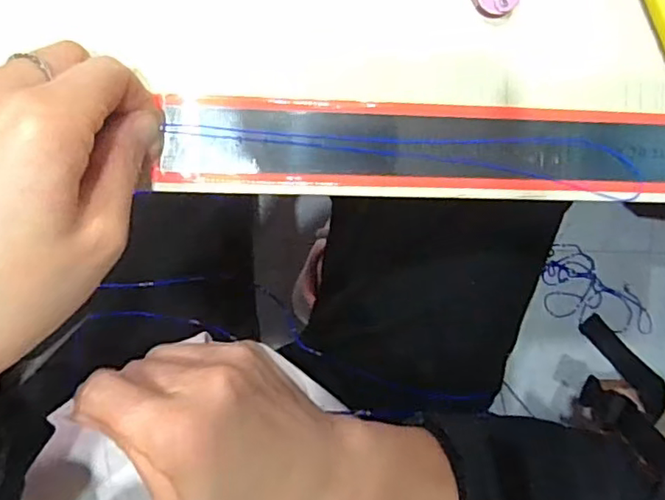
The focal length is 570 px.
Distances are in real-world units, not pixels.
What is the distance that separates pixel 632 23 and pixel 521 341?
598 mm

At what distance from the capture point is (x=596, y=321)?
2.580 ft

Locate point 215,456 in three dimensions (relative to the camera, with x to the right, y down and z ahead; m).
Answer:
(-0.045, 0.078, 0.241)

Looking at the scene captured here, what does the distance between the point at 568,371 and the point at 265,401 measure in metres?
0.648

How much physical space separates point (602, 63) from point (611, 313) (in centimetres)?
63.5

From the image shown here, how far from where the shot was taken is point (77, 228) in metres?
0.170

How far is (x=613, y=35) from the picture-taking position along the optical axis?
0.227 metres

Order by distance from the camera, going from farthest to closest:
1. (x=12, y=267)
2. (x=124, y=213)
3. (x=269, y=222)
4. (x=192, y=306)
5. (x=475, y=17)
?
(x=269, y=222) → (x=192, y=306) → (x=475, y=17) → (x=124, y=213) → (x=12, y=267)

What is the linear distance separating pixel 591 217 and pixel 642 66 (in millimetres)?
558

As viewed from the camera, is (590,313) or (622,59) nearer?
(622,59)

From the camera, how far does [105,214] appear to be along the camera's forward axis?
17.9 cm

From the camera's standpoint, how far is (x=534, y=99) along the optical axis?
0.231 metres

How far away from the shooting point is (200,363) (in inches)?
10.21

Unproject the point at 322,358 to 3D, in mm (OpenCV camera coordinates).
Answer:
(-6, 77, 443)

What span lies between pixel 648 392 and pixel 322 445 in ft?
2.160

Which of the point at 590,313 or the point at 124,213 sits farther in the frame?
the point at 590,313

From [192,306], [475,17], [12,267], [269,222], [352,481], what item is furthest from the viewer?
[269,222]

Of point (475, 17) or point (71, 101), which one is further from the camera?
point (475, 17)

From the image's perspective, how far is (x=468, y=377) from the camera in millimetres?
408

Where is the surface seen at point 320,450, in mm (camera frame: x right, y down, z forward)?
(-4, 86, 271)

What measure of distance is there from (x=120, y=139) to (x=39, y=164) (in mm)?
44

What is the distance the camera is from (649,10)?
0.224 meters

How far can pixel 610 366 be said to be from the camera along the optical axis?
0.782 meters
